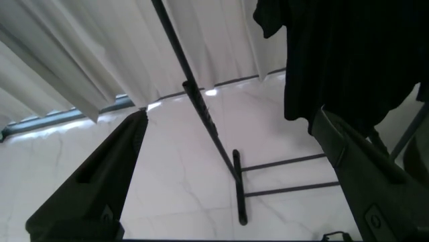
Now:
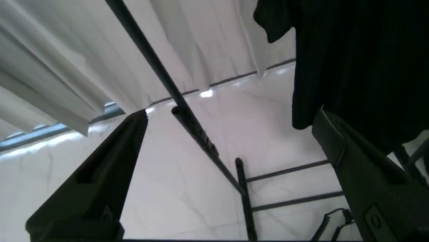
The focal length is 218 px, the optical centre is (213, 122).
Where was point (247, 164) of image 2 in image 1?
[243, 155]
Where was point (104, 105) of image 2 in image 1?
[116, 96]
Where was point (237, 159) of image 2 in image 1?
[234, 151]
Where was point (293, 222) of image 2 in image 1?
[282, 208]
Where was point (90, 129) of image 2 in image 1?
[99, 118]
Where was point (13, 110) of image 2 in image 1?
[32, 95]
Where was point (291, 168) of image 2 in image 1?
[283, 161]
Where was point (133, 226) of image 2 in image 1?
[134, 205]
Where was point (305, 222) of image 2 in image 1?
[292, 208]
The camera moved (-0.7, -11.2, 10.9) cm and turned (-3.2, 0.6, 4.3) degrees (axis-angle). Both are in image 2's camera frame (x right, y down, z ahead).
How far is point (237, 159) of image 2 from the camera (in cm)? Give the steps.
Match in image 1: (234, 151)
Lens distortion: small
Without the rotation = (234, 151) rotated by (3.2, -0.6, -4.3) degrees = (233, 137)
Shift in y = 137 - 159 = -22 px
Pixels from centre = 137 - 122 = 15 px
Depth = (focal length * move down - pixels from centre * move ahead) / shift = (218 * (-11.2) - 15 * 10.9) / (-22) = (-2441.6 - 163.5) / (-22) = -2605.1 / (-22) = 118.4 cm
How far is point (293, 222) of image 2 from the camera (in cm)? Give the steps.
Match in image 1: (282, 208)
Lens distortion: small
Without the rotation = (282, 208) rotated by (3.2, -0.6, -4.3) degrees = (284, 189)
Shift in y = 189 - 222 = -33 px
Pixels from centre = 189 - 122 = 67 px
Depth = (focal length * move down - pixels from centre * move ahead) / shift = (218 * (-11.2) - 67 * 10.9) / (-33) = (-2441.6 - 730.3) / (-33) = -3171.9 / (-33) = 96.1 cm
